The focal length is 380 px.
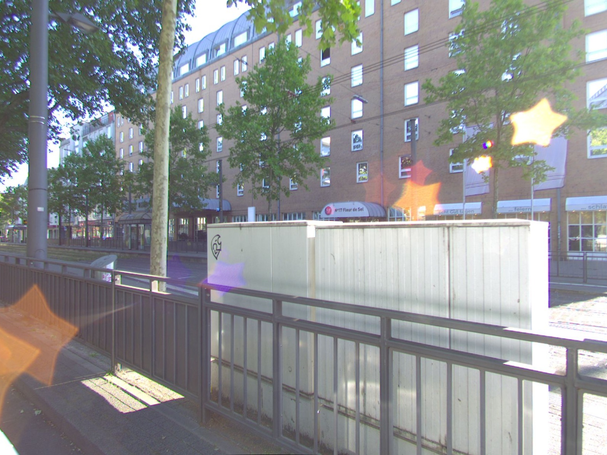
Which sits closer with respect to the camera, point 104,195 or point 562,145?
point 562,145

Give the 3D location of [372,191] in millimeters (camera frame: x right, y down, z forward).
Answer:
(5709, -2918, 32072)

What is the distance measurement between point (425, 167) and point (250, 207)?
1952cm

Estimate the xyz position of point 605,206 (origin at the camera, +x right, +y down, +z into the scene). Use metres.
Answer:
(16.89, -1.14, 22.66)

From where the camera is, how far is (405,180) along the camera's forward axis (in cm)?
3034

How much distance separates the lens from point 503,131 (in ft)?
49.5

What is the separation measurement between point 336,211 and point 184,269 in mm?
15963

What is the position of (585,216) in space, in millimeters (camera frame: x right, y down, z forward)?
(16588, -630, 23772)

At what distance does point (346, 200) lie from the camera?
111ft

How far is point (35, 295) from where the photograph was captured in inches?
210

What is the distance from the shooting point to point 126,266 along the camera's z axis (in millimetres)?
19545

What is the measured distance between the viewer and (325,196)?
3509cm

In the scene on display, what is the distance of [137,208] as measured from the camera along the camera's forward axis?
4305cm

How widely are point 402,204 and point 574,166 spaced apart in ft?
35.2

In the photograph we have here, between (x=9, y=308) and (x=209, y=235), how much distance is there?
5725 millimetres

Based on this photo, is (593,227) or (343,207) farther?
(343,207)

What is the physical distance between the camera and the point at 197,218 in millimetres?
47996

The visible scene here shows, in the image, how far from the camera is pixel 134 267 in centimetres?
1907

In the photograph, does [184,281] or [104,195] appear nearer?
[184,281]

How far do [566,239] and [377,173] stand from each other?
13.4m

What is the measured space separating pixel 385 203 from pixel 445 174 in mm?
5037

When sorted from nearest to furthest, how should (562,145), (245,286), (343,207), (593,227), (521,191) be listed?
(245,286)
(562,145)
(593,227)
(521,191)
(343,207)

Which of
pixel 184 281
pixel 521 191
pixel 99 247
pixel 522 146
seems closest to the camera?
pixel 184 281
